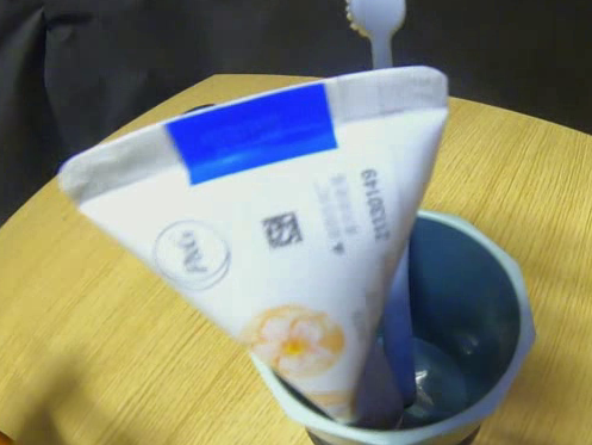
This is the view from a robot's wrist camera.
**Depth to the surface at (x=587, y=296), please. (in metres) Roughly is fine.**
0.18 m.

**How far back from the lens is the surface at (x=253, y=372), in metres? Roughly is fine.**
0.21 m.

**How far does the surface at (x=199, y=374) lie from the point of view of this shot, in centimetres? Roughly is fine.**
22 cm.

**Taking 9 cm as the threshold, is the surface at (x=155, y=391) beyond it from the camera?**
Yes.

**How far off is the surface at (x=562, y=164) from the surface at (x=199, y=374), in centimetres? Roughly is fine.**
35 cm.

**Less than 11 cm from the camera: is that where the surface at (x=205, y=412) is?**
No.

